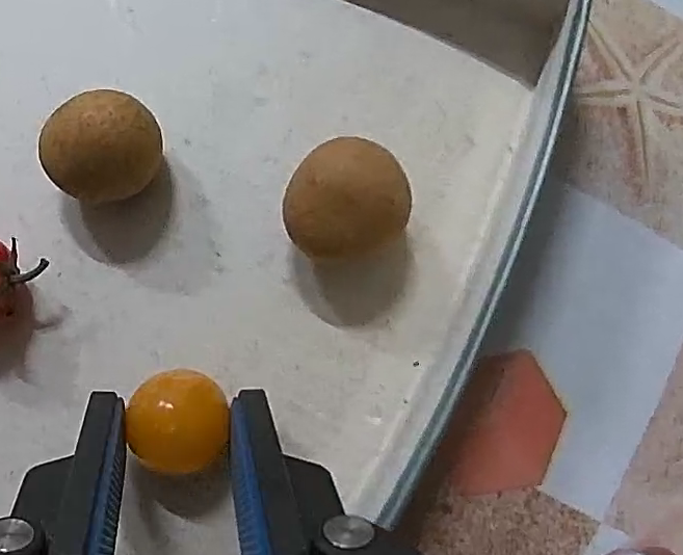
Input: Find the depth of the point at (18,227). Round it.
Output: That's 14 centimeters.
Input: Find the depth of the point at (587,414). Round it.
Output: That's 13 centimeters.
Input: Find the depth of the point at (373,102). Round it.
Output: That's 14 centimeters.
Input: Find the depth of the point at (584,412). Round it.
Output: That's 13 centimeters.
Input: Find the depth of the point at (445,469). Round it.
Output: That's 13 centimeters.
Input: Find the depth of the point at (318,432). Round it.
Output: That's 13 centimeters.
